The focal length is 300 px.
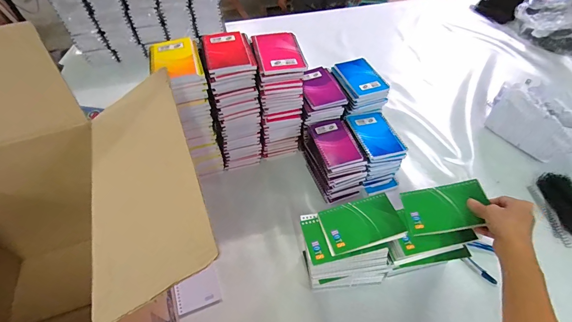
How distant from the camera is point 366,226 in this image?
0.51 metres

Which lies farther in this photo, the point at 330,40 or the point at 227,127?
the point at 330,40

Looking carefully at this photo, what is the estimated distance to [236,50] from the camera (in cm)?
65.4

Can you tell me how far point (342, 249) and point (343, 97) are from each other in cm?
35.8

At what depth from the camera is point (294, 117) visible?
2.318ft

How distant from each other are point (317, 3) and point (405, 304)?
1.67 meters

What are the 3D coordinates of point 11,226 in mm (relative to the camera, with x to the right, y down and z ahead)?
(-528, 125, 578)

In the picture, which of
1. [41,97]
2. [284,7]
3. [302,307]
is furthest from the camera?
[284,7]

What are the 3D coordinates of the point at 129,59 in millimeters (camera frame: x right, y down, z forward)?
(-584, -378, 1124)

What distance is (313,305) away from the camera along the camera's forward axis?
0.57 m

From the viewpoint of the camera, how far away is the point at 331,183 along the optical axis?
0.67m

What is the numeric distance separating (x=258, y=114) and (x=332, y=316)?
17.32 inches

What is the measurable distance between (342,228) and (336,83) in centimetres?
37.6

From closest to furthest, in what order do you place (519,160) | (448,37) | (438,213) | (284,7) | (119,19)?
(438,213), (519,160), (119,19), (448,37), (284,7)

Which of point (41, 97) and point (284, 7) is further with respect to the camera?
point (284, 7)

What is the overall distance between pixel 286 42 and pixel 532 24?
1.12m

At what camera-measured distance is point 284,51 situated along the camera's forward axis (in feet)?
2.01

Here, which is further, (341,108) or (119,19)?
(119,19)

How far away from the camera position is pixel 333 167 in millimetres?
649

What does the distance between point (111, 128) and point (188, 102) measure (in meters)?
0.19

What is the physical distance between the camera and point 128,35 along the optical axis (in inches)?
41.56

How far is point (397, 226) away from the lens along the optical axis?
516 millimetres

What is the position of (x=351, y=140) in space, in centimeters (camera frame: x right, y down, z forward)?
(14.9, -4.7, 68.4)
